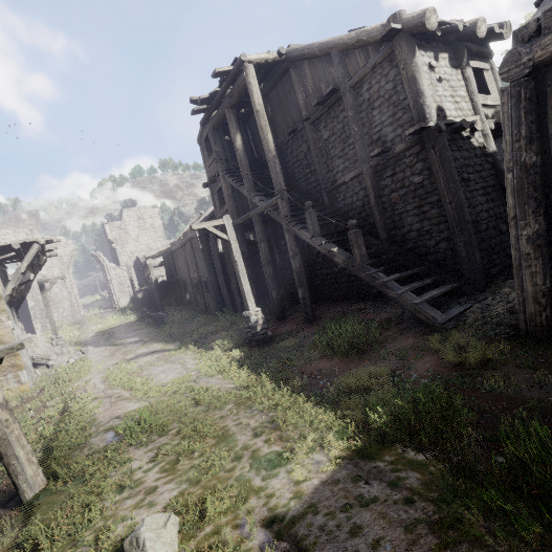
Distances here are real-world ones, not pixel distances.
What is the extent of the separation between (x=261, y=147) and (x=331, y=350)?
477 inches

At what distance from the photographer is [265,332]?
1213 cm

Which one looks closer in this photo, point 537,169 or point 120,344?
point 537,169

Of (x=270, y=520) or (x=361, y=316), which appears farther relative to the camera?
(x=361, y=316)

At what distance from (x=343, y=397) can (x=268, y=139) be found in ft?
33.5

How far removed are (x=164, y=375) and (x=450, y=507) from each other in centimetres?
930

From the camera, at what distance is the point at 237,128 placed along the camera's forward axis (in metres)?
15.0

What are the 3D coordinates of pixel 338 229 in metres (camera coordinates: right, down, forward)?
(2.28, -1.67, 12.22)

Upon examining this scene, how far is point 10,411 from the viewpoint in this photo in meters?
5.87

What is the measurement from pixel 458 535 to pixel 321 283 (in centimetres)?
1291

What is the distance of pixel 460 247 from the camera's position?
967 centimetres

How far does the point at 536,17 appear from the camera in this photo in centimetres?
604

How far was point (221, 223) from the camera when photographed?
39.5ft

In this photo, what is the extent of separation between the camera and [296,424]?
558 centimetres

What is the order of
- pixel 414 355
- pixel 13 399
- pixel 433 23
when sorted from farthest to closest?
pixel 13 399, pixel 433 23, pixel 414 355

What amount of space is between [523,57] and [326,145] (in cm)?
810

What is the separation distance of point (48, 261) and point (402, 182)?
121 ft

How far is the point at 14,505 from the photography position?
601 centimetres

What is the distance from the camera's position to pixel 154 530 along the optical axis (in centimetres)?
359

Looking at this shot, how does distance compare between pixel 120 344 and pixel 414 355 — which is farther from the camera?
pixel 120 344

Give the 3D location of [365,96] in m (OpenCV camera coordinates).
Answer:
(2.97, -5.98, 11.32)

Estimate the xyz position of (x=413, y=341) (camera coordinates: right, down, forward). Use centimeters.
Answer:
(334, 161, 823)

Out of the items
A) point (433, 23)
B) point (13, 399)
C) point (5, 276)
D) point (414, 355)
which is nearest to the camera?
point (414, 355)
